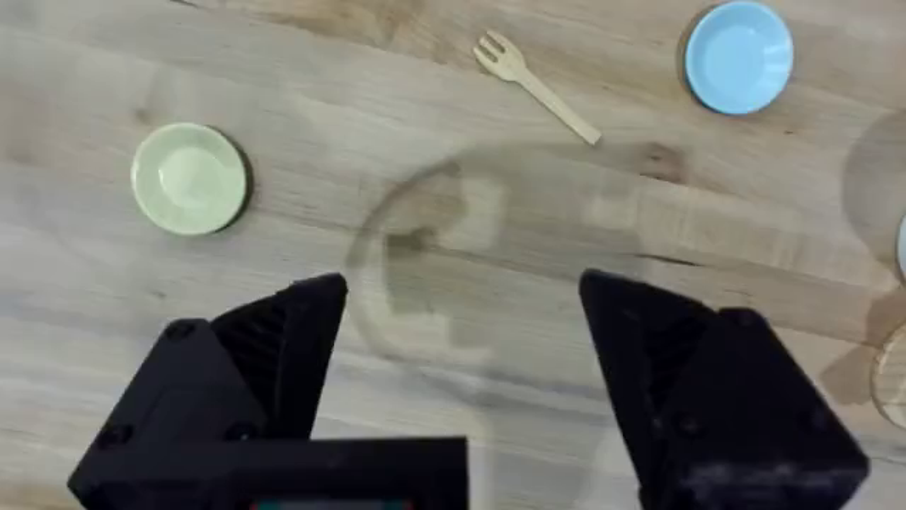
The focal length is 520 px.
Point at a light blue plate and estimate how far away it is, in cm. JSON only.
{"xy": [741, 41], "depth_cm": 38.4}
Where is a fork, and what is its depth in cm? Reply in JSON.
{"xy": [499, 55], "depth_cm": 37.5}
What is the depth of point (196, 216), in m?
0.377
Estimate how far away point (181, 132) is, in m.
0.367
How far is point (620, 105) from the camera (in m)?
0.389
